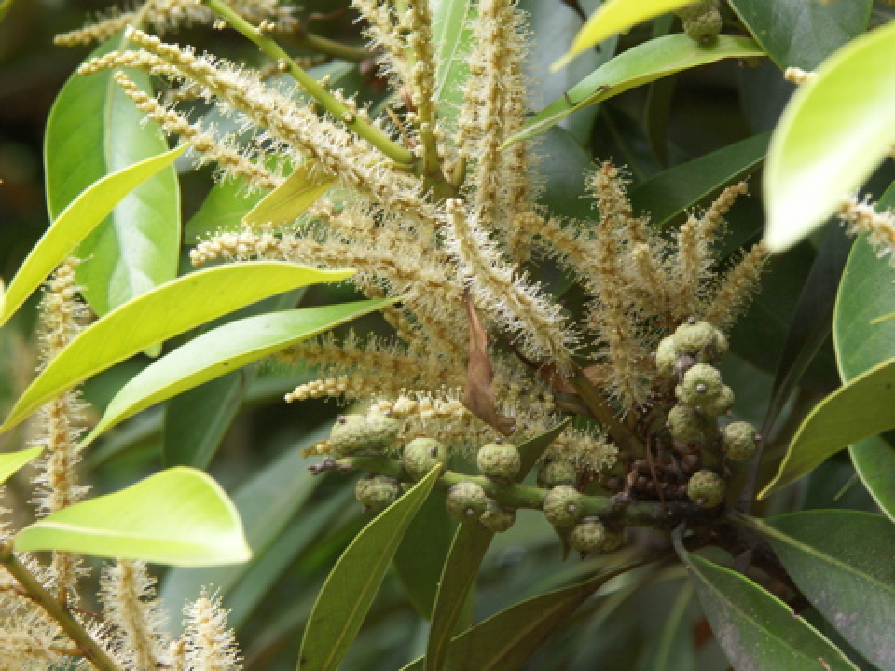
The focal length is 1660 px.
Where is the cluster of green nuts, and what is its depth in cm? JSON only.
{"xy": [702, 409], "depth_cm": 42.5}
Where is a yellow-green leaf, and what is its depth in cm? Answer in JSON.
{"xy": [150, 524], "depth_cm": 34.9}
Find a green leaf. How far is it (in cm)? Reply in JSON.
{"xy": [222, 355], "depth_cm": 41.9}
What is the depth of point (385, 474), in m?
0.441
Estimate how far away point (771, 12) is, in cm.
46.7
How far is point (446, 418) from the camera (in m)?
0.440
